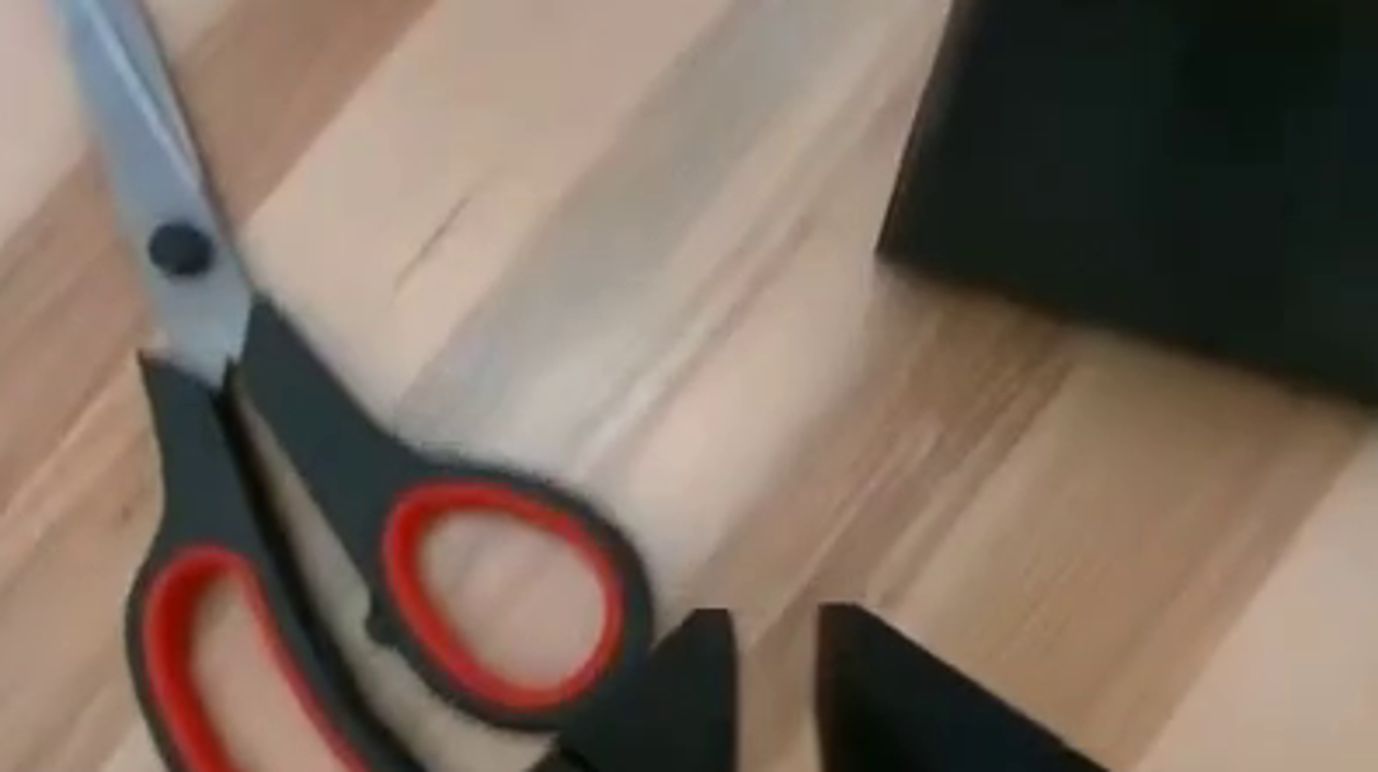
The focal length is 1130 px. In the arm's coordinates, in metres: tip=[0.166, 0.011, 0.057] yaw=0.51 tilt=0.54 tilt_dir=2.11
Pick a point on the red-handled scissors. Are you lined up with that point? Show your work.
Red-handled scissors: pixel (200, 471)
Where the gripper would land: (753, 673)
Gap right in the image ~ -0.088 m
Gap up in the image ~ 0.032 m
Image right, in the arm's axes = (cos(yaw), sin(yaw)) = (cos(0.51), sin(0.51)) = (0.873, 0.488)
Image up, in the arm's axes = (-sin(yaw), cos(yaw)) = (-0.488, 0.873)
Move = gap right * image right + gap up * image up = -0.088 * (0.873, 0.488) + 0.032 * (-0.488, 0.873) = (-0.092, -0.015) m
Target = tip + move = (0.166, 0.011) + (-0.092, -0.015) = (0.074, -0.004) m
Distance to move = sqrt((-0.092)**2 + (-0.015)**2) = 0.093 m
Lined up (within 0.02 m)? 0.093 >= 0.02, so no
